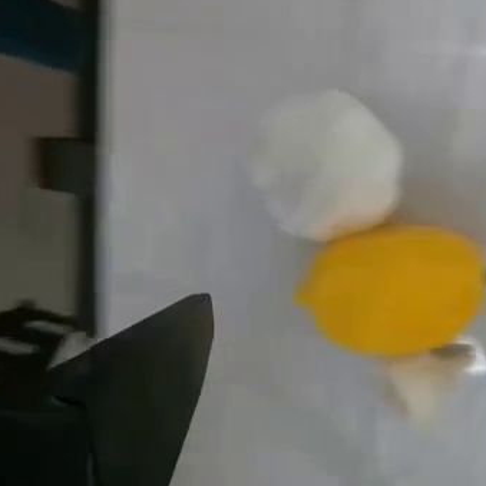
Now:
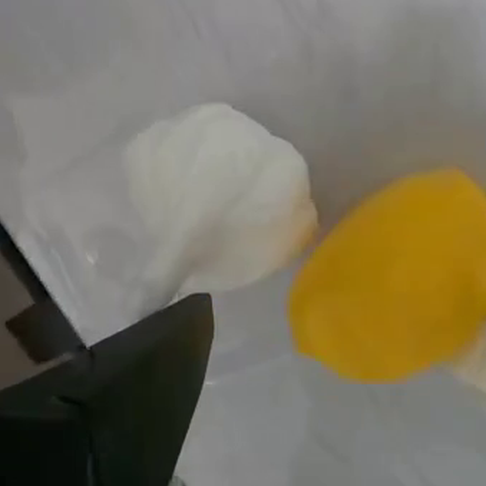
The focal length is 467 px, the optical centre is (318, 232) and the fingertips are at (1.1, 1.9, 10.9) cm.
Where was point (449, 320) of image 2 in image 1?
[414, 335]
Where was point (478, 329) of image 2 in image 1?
[424, 350]
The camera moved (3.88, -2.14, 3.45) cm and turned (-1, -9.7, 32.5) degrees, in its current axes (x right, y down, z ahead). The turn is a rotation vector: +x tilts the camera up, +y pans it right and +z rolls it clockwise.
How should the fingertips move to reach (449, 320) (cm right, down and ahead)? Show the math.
Match in image 1: (414, 335)
Lens distortion: small
Without the rotation = (414, 335) rotated by (1, 9.7, -32.5) degrees = (537, 239)
Shift in x = 537 − 449 = 88 px
Pixels from centre = 537 − 318 = 219 px
Depth = (focal length × move right − pixels from centre × move ahead) ÷ shift = (467 × 3.88 − 219 × 3.45) ÷ 88 = (1811.96 − 755.55) ÷ 88 = 1056.41 ÷ 88 = 12.0 cm
Right of the camera = (x − centre x) × depth ÷ focal length = (449 − 318) × 12.0 ÷ 467 = 3.4 cm
Down from the camera = (y − centre y) × depth ÷ focal length = (320 − 232) × 12.0 ÷ 467 = 2.3 cm
From the fingertips = (right, down, depth) − fingertips = (3.4, 2.3, 12.0) − (1.1, 1.9, 10.9) = (2.3, 0.4, 1.1) cm
Would the fingertips close on that exact spot? maybe
